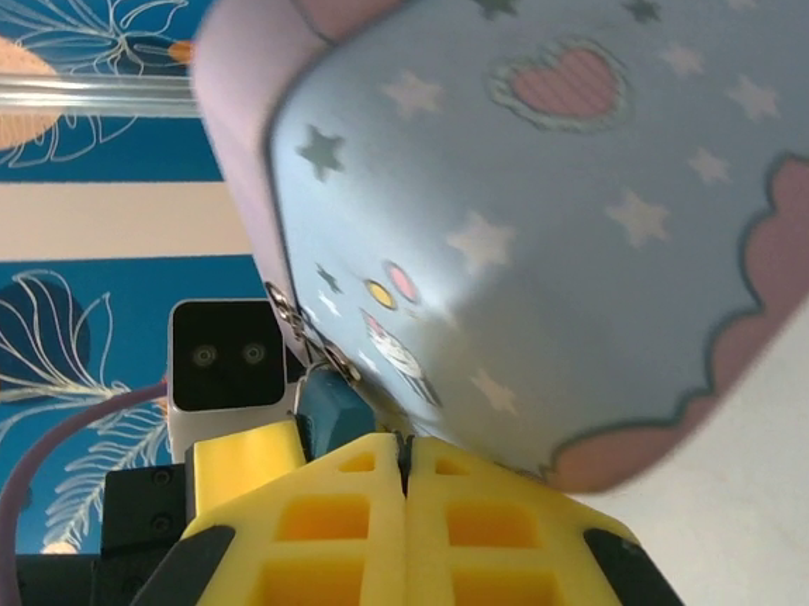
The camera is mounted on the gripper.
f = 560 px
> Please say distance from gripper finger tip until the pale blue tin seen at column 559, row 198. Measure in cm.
5.7 centimeters
